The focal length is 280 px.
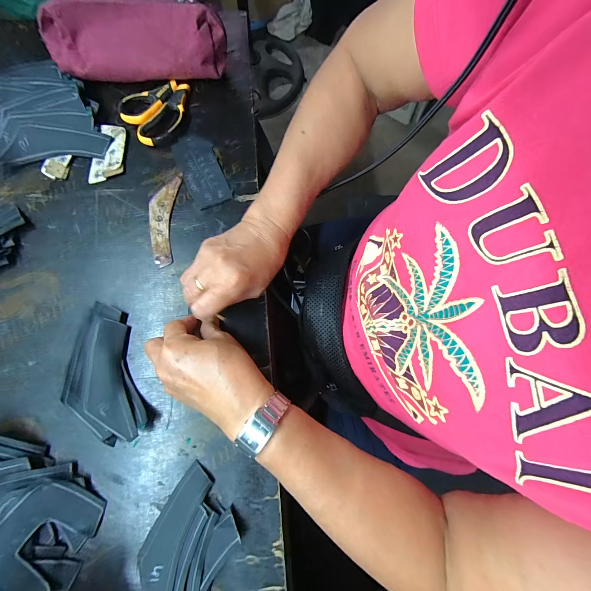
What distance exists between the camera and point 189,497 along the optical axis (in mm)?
274

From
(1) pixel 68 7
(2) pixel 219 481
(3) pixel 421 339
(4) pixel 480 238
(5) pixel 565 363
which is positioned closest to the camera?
(5) pixel 565 363

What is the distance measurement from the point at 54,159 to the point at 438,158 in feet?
1.505

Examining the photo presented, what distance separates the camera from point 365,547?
7.93 inches

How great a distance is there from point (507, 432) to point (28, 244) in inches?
19.96

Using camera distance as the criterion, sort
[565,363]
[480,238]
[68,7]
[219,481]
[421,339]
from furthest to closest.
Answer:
[68,7] > [219,481] > [421,339] > [480,238] > [565,363]

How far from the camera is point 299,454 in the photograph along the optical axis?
215 millimetres

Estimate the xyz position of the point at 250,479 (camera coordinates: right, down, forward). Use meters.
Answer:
(-0.047, 0.190, 0.283)

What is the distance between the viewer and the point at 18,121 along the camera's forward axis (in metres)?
0.351

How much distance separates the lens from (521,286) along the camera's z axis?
154 mm

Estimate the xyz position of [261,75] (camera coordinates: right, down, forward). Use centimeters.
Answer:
(-15.8, -99.9, 126.4)

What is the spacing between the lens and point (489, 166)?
16.3 centimetres

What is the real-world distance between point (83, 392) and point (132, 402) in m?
0.048

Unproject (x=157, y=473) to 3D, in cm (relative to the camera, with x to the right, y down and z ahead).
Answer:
(-14.4, 18.5, 28.3)

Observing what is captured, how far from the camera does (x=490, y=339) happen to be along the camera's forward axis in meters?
0.163

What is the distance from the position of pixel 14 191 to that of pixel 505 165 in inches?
20.81

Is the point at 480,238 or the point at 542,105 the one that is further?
the point at 480,238

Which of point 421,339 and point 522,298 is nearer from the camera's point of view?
point 522,298

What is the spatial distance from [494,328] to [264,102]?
57.01 inches

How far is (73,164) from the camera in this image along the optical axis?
36.7 cm

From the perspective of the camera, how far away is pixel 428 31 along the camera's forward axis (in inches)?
7.71

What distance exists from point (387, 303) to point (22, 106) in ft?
1.669

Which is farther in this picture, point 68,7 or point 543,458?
point 68,7
